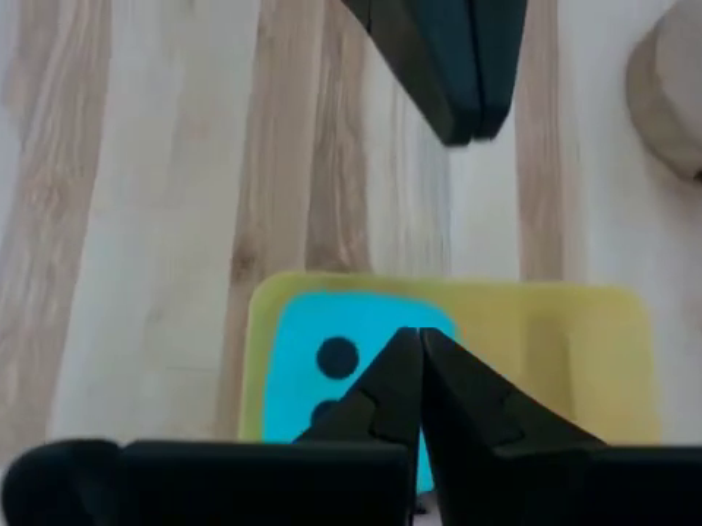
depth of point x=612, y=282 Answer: I'd estimate 28.6 centimeters.
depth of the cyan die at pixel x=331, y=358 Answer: I'd estimate 19.2 centimeters.
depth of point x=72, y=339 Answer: I'd estimate 27.3 centimeters.
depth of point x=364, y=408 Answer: I'd estimate 6.7 centimeters.
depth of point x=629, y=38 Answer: I'd estimate 32.8 centimeters.
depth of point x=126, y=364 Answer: I'd estimate 27.0 centimeters.
